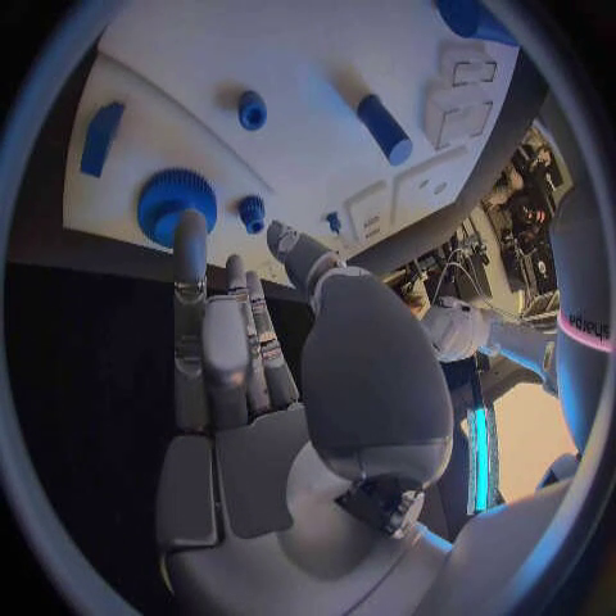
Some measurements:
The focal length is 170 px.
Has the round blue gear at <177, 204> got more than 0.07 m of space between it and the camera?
Yes

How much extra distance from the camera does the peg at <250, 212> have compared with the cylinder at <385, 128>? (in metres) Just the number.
0.059

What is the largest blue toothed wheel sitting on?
A white board

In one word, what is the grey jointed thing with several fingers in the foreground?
Hand

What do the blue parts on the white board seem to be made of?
Plastic

